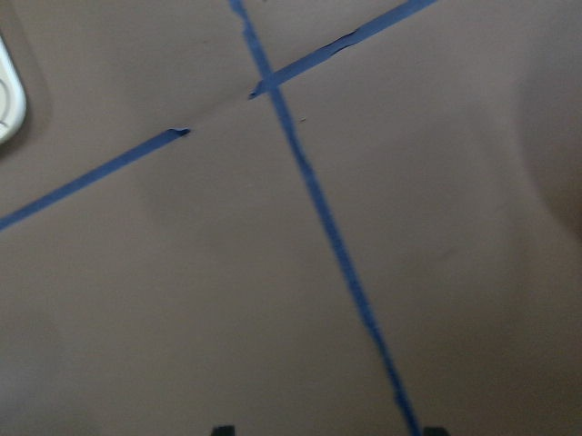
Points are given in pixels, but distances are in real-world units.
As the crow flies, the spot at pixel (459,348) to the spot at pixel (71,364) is 320 mm.
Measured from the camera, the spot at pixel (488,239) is 295 mm away.
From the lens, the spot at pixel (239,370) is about 335 mm away.
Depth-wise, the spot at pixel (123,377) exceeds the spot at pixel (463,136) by 61 mm.
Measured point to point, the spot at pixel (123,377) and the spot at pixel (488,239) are 311 mm apart.
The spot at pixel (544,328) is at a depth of 291 mm.
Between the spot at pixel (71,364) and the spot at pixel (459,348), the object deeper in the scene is the spot at pixel (71,364).
